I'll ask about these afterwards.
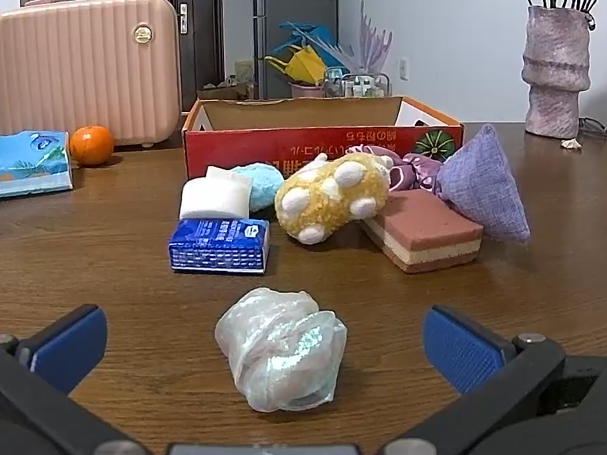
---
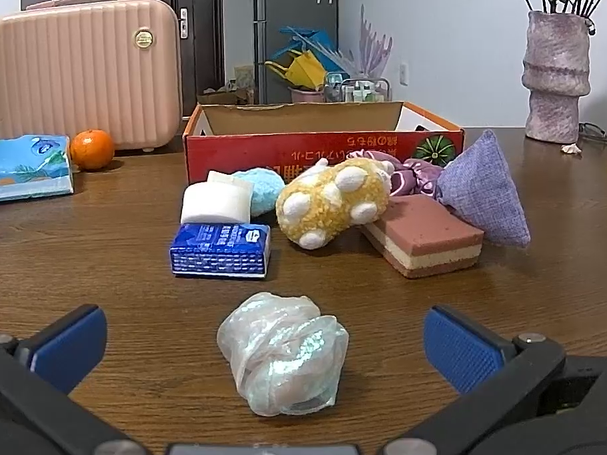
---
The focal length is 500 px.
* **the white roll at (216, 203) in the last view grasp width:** 0.035 m.
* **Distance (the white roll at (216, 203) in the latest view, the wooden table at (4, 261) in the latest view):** 0.205 m.
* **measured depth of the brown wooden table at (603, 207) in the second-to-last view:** 0.489 m.
